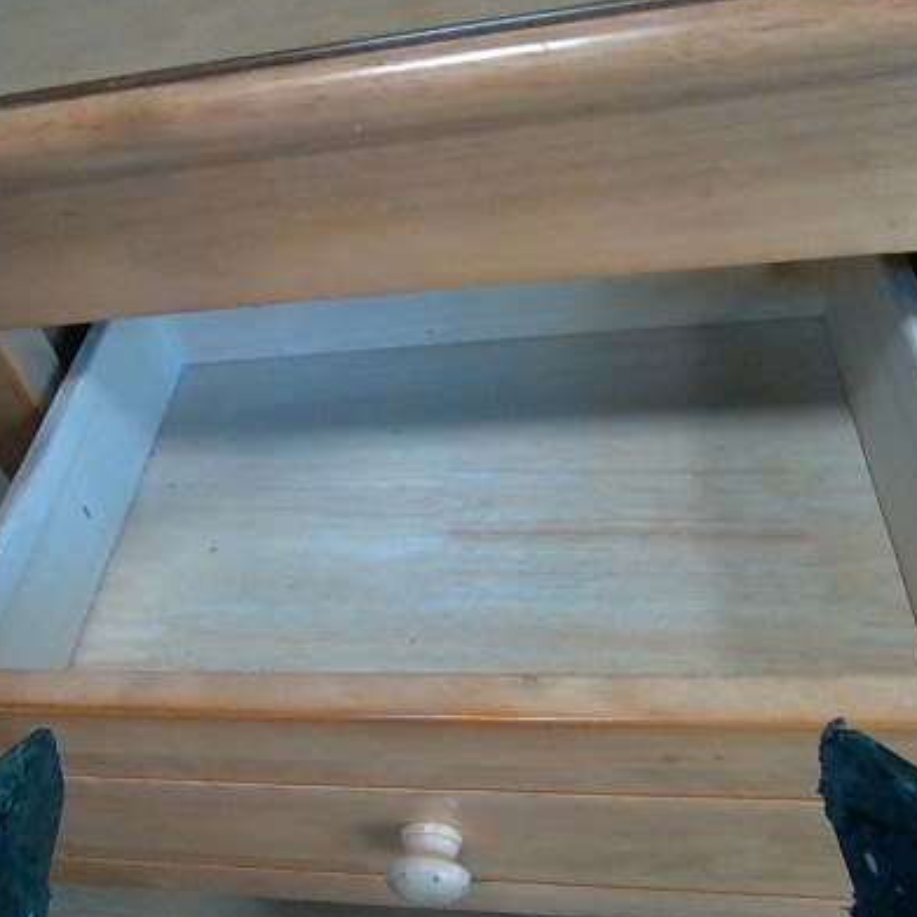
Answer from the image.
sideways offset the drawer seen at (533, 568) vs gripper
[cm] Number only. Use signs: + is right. 6.6
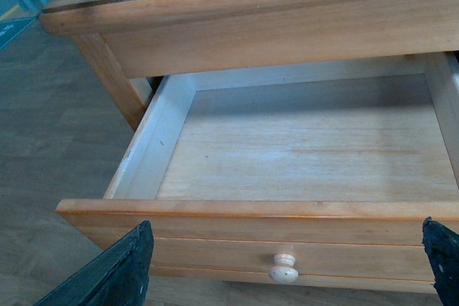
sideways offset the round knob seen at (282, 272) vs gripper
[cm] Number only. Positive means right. 1.3
